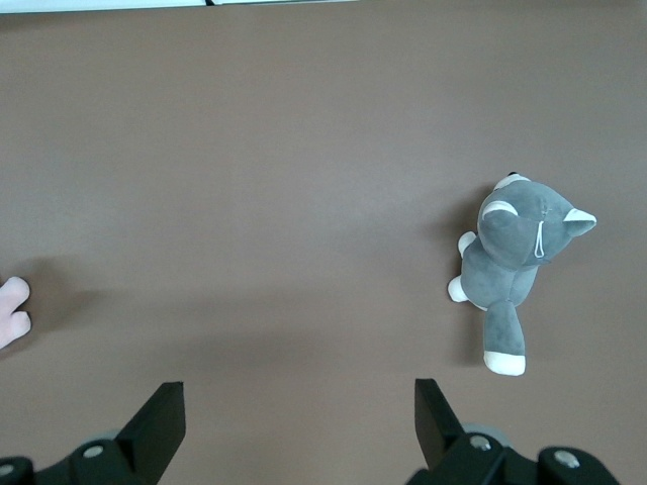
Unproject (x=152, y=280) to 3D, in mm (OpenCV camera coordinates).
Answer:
(-277, 58, 621)

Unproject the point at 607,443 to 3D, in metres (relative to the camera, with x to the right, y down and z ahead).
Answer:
(0.461, 0.327, 0.637)

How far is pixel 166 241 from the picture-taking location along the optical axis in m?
0.620

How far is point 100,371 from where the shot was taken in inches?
24.59

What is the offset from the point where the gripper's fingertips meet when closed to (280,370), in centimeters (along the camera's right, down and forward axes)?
(-6.2, 14.3, 46.5)

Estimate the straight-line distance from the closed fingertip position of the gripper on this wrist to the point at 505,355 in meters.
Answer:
0.440

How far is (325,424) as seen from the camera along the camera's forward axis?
63.2 centimetres

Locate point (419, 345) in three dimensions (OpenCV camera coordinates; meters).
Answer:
(0.150, 0.163, 0.630)

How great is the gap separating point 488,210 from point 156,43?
56.0 centimetres

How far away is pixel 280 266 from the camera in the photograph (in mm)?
623

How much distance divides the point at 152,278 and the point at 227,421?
262 mm

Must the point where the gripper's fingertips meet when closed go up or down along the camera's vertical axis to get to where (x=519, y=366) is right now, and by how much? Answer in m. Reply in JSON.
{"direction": "down", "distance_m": 0.103}

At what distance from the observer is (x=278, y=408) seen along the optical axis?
63.0 centimetres

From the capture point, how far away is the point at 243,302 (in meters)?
0.624

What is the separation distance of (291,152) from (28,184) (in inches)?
16.59

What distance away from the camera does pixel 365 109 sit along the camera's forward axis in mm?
618

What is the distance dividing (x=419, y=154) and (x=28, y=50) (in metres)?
0.637

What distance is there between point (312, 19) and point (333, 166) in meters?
0.234

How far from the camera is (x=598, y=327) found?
63.1 cm

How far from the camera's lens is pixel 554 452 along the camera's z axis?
0.099 meters

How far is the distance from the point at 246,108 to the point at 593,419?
0.757 m

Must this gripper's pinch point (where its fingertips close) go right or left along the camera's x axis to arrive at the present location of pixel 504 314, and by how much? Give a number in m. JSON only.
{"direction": "right", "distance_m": 0.256}
